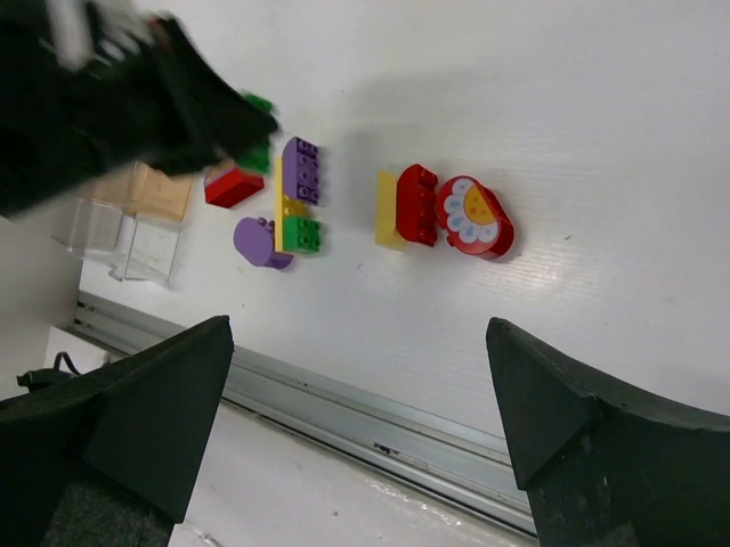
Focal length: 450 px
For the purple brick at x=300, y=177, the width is 35 mm.
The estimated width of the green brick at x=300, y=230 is 36 mm.
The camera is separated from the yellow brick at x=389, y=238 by 361 mm.
